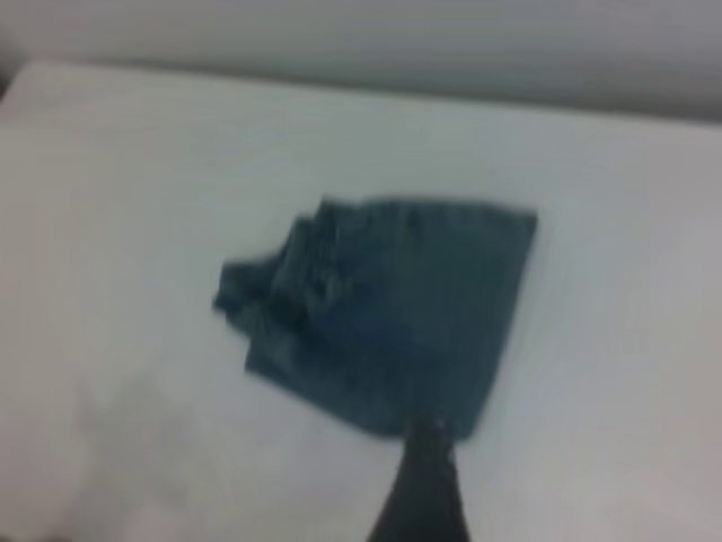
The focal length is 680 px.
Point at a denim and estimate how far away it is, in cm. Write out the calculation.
Position in the image: (377, 316)
Opposite edges: (335, 415), (391, 201)
Apparent size = √((391 − 335)² + (415 − 201)²) = 221 px
Physical size ≈ 22.4 cm
Distance = focal length × physical size ÷ apparent size = 680 × 22.4 ÷ 221 = 68.9 cm
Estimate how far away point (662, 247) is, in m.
0.599
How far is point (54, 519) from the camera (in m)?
0.735
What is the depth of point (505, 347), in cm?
61.9
